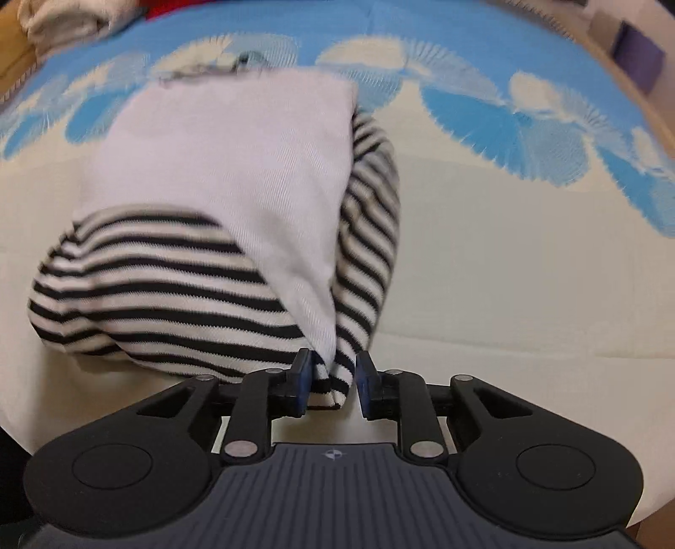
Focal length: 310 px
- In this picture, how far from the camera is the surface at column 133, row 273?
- 6.6 inches
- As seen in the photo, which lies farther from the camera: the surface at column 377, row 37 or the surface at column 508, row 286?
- The surface at column 377, row 37
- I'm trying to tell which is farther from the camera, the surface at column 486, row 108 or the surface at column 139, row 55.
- The surface at column 139, row 55
